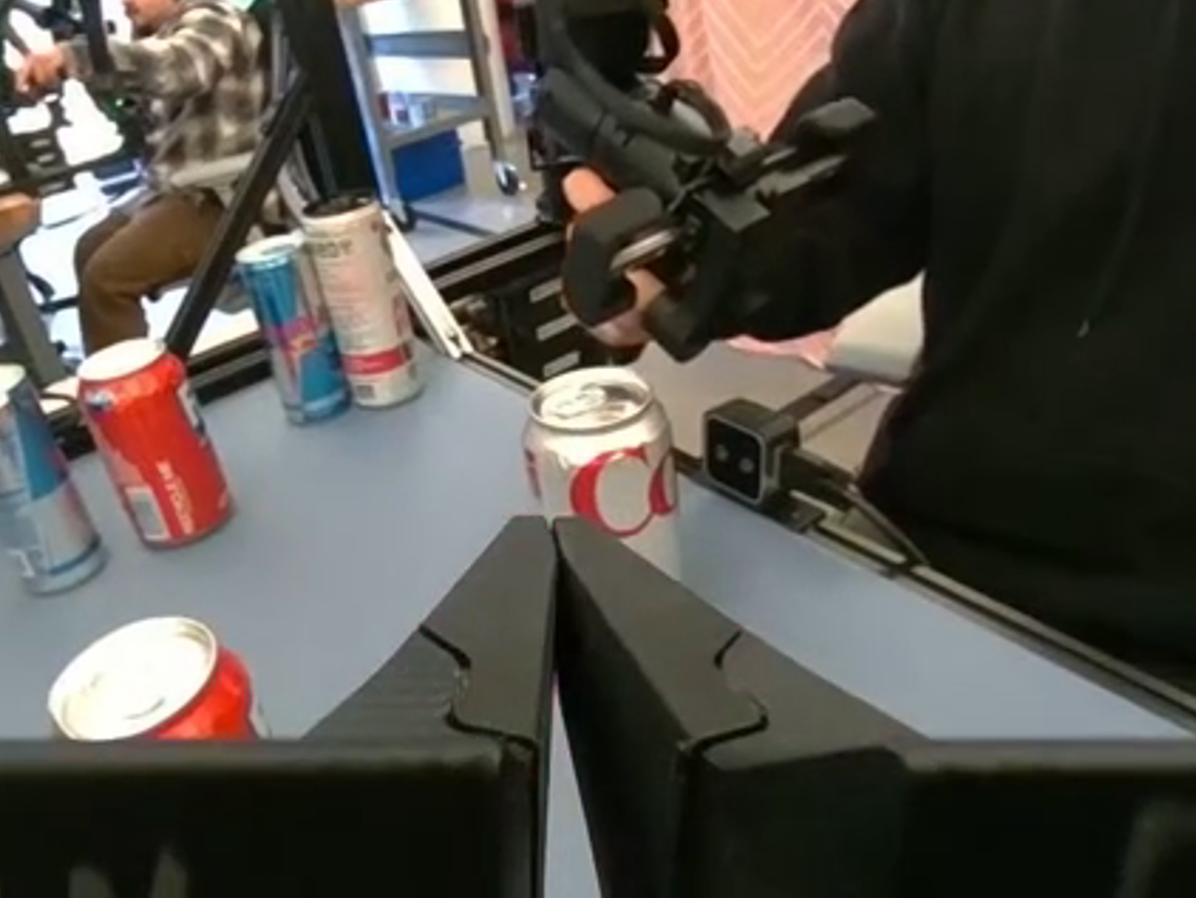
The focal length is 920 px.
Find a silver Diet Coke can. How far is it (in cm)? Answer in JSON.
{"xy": [602, 434], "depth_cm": 38.0}
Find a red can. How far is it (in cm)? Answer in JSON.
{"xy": [143, 406], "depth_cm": 54.3}
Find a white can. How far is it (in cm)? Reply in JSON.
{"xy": [344, 222], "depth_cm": 64.4}
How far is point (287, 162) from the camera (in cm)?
79.5
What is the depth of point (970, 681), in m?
0.376
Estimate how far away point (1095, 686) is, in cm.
36.1
